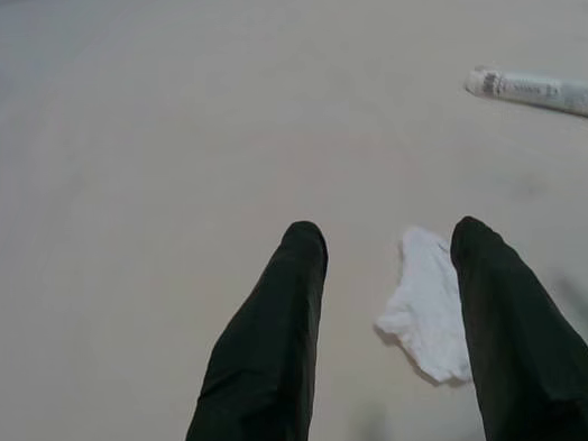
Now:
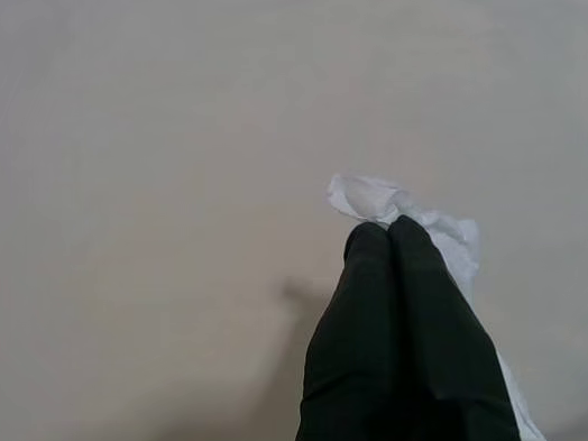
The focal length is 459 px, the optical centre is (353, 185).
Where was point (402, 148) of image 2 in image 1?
hidden
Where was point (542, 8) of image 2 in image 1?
[434, 127]
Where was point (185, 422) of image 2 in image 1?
out of view
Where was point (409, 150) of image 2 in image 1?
hidden
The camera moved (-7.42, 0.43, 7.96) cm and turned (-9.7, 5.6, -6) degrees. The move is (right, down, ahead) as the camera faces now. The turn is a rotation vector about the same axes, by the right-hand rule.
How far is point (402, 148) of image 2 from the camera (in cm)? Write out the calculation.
In image 1: hidden, so can't triangulate
Estimated depth ≈ 20.7 cm
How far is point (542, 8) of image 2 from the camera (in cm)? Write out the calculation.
In image 1: (434, 127)
Lens distortion: small
Corrected for the turn = (434, 127) rotated by (9.7, -5.6, 6) degrees = (400, 54)
Disparity in x = 400 − 542 = -142 px
Pixels from centre = 400 − 353 = 47 px
Depth = (focal length × move right − pixels from centre × move ahead) / disparity = (459 × (-7.42) − 47 × 7.96) / (-142) = (-3405.78 − 374.12) / (-142) = -3779.9 / (-142) = 26.6 cm
